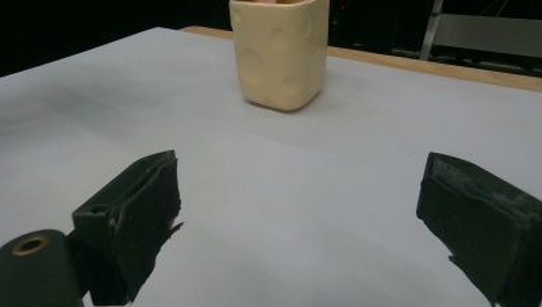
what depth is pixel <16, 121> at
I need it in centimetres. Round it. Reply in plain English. In camera coordinates, pixel <16, 121> has a depth of 35 cm.
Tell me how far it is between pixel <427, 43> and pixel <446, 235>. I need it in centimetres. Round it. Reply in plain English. The distance from pixel <427, 43> to pixel <446, 235> is 170 cm.
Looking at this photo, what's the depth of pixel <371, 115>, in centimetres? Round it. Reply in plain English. Measured from the camera, pixel <371, 115> is 31 cm away.
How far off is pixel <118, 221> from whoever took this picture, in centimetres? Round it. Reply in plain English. The distance from the camera to pixel <118, 221> comes out to 6 cm.
